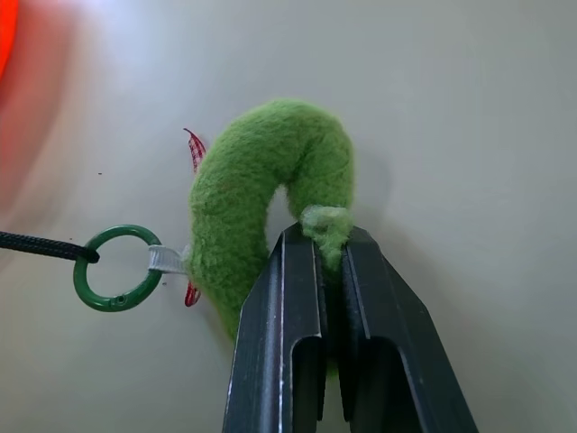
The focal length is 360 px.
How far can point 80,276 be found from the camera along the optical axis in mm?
96

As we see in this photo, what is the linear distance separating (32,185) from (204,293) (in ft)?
0.354

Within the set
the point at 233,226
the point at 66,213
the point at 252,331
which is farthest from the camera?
the point at 66,213

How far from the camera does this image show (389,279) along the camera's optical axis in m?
0.068

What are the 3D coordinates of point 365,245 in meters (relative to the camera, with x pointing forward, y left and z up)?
(0.078, -0.018, -0.007)

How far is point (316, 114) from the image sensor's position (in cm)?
9.1

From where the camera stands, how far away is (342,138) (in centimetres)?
9.3

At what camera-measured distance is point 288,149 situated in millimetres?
89

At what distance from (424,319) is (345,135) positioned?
0.169 feet

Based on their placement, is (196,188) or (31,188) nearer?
(196,188)

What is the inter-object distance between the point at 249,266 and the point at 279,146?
0.030m

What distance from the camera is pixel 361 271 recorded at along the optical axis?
0.226 feet

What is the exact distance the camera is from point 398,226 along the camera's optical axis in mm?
101

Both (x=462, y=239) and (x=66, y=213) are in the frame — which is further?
(x=66, y=213)

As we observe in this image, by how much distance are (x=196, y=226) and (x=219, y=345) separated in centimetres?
3.5

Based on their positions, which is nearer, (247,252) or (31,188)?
(247,252)

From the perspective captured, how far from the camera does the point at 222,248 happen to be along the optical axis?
8.5 cm

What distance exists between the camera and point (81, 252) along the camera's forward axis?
98mm

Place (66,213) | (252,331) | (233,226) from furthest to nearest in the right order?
(66,213) > (233,226) > (252,331)

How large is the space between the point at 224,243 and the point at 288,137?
0.099ft

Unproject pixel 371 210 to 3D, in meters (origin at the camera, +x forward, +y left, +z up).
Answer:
(0.104, -0.026, 0.001)

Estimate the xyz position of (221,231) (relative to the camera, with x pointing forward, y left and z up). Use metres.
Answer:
(0.085, 0.015, -0.004)

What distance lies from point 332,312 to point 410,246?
0.036m
